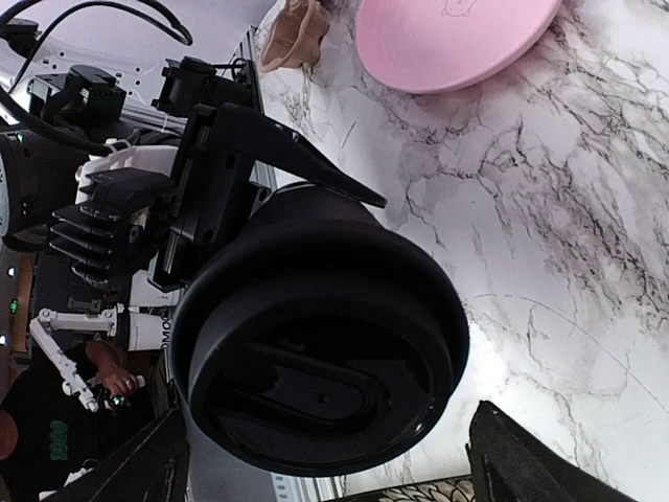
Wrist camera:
- required lateral move for the pink plate @ x=419, y=46: right
- depth at the pink plate @ x=419, y=46: 26cm
